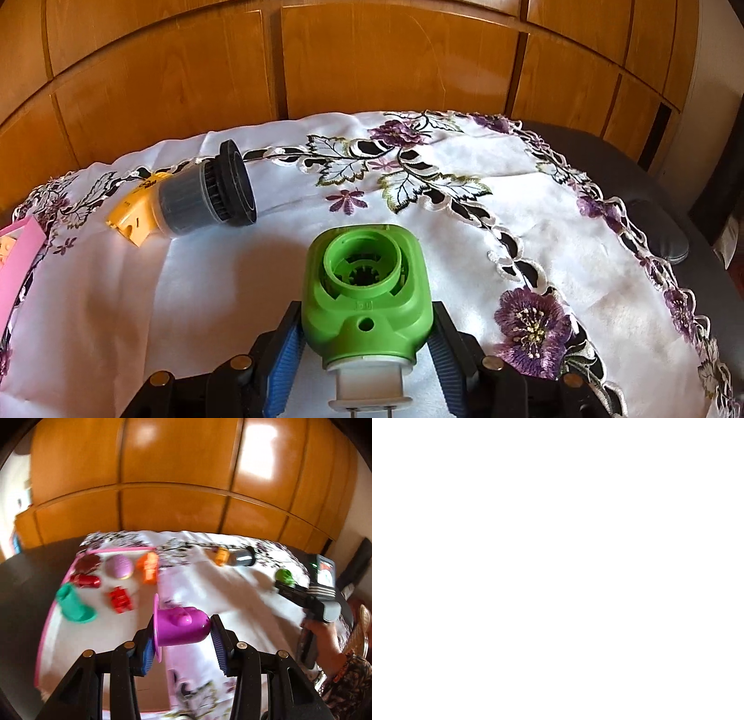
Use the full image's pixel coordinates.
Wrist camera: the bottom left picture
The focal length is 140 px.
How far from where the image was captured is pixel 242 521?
0.533 metres

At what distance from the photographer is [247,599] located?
27.1cm

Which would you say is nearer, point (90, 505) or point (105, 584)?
point (105, 584)

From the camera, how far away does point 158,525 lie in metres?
0.479

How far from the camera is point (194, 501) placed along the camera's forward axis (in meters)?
0.442

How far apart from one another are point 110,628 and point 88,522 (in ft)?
1.356

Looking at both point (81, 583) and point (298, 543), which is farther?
point (298, 543)

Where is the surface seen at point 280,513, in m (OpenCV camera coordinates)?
(0.467, -0.329, 0.527)

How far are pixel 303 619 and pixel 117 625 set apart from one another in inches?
13.62

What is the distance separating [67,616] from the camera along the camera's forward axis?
169 mm

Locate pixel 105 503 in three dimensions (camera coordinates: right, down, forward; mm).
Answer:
(-263, -253, 370)

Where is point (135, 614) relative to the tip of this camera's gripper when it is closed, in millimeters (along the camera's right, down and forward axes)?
(-78, 18, 80)

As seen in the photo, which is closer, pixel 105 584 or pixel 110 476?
pixel 105 584

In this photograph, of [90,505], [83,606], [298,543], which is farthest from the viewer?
[298,543]

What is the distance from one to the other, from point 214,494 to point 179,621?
19.18 inches

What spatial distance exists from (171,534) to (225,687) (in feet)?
1.353

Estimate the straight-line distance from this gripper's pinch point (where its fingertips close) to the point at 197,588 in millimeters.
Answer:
144

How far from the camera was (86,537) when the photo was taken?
373mm

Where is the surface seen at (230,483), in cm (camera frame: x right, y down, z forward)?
(16.3, -35.0, 41.0)

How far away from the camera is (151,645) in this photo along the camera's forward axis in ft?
0.276

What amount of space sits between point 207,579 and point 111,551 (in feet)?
0.734

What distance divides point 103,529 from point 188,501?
12.57 inches

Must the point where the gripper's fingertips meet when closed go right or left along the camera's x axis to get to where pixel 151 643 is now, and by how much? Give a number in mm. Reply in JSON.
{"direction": "left", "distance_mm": 21}

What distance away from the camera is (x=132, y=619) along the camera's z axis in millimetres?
204

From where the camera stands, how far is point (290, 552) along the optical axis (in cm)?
51.9

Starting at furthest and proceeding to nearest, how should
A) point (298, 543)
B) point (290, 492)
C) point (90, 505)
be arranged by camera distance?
point (298, 543) → point (290, 492) → point (90, 505)

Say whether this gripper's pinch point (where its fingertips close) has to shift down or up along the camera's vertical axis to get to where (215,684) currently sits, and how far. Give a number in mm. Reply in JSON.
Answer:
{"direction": "down", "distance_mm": 99}
